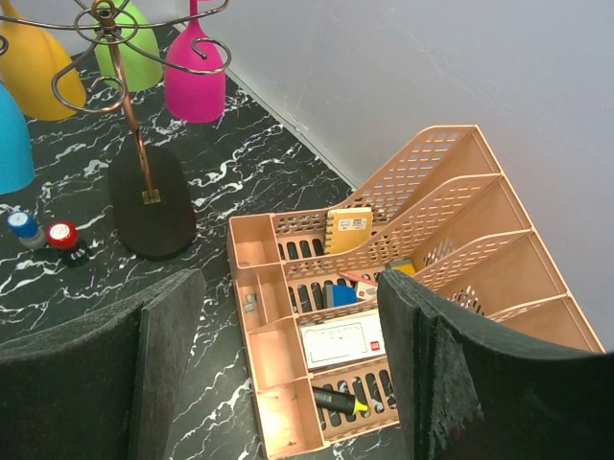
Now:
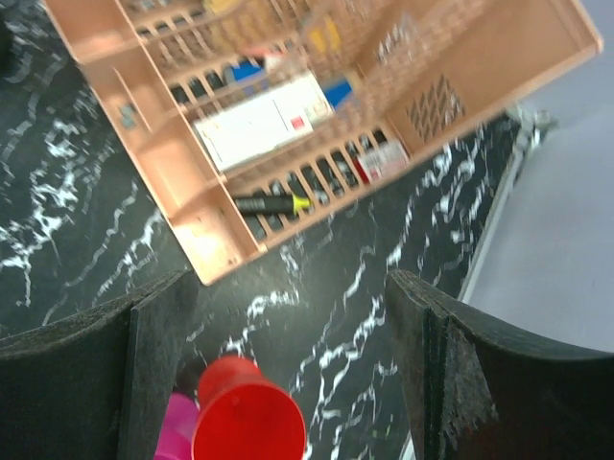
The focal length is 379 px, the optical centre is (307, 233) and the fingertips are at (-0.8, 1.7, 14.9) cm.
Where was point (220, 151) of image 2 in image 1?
[313, 352]
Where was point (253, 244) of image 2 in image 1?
[320, 439]
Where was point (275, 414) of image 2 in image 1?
out of view
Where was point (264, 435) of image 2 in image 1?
out of view
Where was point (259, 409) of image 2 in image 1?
out of view
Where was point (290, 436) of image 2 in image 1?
out of view
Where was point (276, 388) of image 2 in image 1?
out of view
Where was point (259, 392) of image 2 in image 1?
out of view
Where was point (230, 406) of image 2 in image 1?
out of view
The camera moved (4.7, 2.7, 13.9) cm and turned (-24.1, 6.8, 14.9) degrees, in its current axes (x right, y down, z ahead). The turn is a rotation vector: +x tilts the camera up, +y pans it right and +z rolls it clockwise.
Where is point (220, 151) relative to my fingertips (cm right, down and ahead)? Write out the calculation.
Match in image 1: (313, 352)
Lens distortion: small
Corrected for the turn = (313, 352) rotated by (24.1, -6.8, -14.9) degrees = (277, 191)
Parallax in x = 277 - 220 = 57 px
Pixels from centre = 277 - 307 = -30 px
Depth = (focal length · move right - pixels from centre · move ahead) / parallax = (379 · 4.7 - (-30) · 13.9) / 57 = (1781.3 - (-417)) / 57 = 2198.3 / 57 = 38.6 cm
Right of the camera = (x - centre x) · depth / focal length = (220 - 307) · 38.6 / 379 = -8.9 cm
Down from the camera = (y - centre y) · depth / focal length = (151 - 233) · 38.6 / 379 = -8.4 cm
From the fingertips = (right, down, depth) - fingertips = (-8.9, -8.4, 38.6) - (-0.8, 1.7, 14.9) = (-8.1, -10.1, 23.7) cm
Would the fingertips close on that exact spot? no
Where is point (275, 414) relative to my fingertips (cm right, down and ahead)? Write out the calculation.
Match in image 1: out of view, so can't triangulate
Estimated depth ≈ 31.7 cm
Right of the camera ≈ -2.7 cm
Down from the camera ≈ 15.3 cm
From the fingertips = (right, down, depth) - fingertips = (-2.7, 15.3, 31.7) - (-0.8, 1.7, 14.9) = (-1.9, 13.6, 16.8) cm
Would the fingertips close on that exact spot? no
